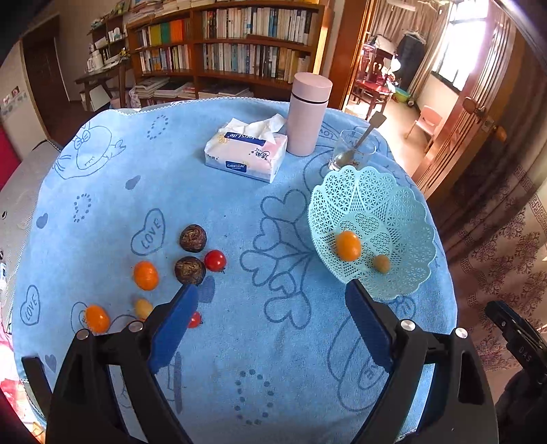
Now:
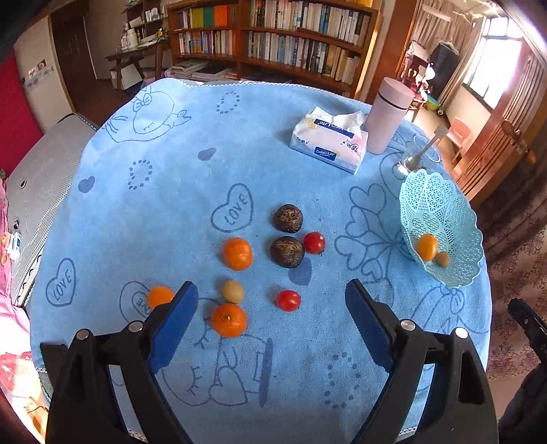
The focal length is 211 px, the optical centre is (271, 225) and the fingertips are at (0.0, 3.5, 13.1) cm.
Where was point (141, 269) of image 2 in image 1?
[83, 292]
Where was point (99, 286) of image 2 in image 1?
[56, 307]
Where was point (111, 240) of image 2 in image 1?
[62, 268]
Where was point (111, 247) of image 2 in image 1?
[62, 274]
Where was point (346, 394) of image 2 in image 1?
[259, 411]
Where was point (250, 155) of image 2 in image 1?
[167, 179]
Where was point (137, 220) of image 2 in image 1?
[79, 249]
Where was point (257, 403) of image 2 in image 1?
[174, 410]
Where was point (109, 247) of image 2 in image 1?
[61, 274]
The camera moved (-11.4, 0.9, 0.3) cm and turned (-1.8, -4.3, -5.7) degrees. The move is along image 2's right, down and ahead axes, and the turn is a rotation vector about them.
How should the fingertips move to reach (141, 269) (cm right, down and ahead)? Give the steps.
In image 1: (83, 292)
Lens distortion: too large to triangulate
Estimated depth ≈ 24.2 cm
Right of the camera ≈ -17.6 cm
Down from the camera ≈ 6.0 cm
From the fingertips = (right, down, depth) − fingertips = (-17.6, 6.0, 24.2) − (0.0, 3.5, 13.1) = (-17.6, 2.5, 11.1) cm
Between the fingers? no
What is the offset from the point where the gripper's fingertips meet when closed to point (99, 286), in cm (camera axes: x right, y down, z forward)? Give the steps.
In image 1: (56, 307)
Lens distortion: too large to triangulate
Estimated depth ≈ 21.3 cm
Right of the camera ≈ -24.2 cm
Down from the camera ≈ 8.5 cm
From the fingertips = (right, down, depth) − fingertips = (-24.2, 8.5, 21.3) − (0.0, 3.5, 13.1) = (-24.2, 5.0, 8.2) cm
Between the fingers? no
